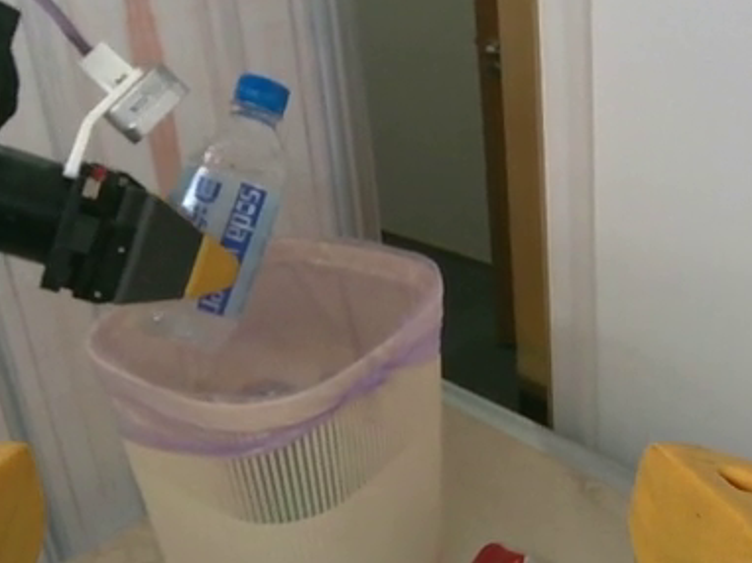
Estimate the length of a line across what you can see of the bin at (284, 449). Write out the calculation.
Actual span ≈ 24.4 cm
Opposite edges: (130, 458), (439, 458)
Span in pixels = 439 - 130 = 309 px
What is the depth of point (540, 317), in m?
0.952
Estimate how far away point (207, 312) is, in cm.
43.2
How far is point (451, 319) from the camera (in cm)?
261.2
